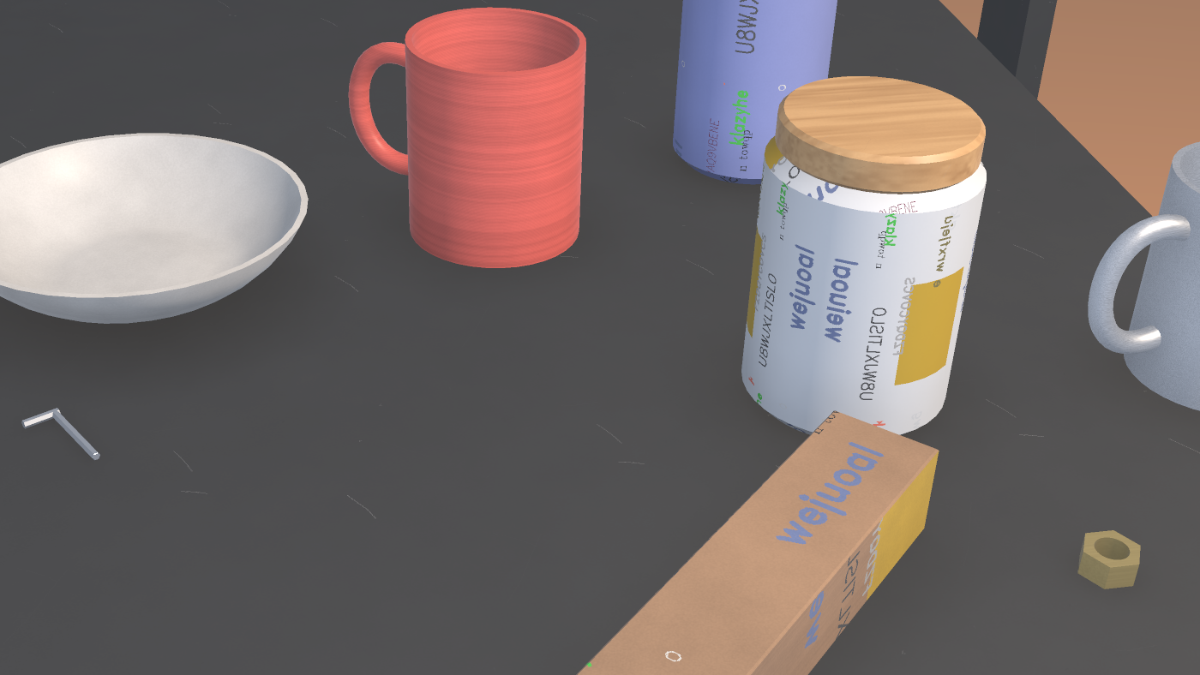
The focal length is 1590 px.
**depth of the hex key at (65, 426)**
61.3 cm

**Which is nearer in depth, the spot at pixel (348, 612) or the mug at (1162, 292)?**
the spot at pixel (348, 612)

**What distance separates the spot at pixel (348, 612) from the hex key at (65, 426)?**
15.7 cm

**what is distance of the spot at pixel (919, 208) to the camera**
57.1 cm

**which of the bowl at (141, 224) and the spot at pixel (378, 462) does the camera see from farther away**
the bowl at (141, 224)

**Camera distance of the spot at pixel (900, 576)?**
56.1 cm

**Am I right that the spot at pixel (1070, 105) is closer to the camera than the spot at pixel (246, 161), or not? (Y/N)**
N

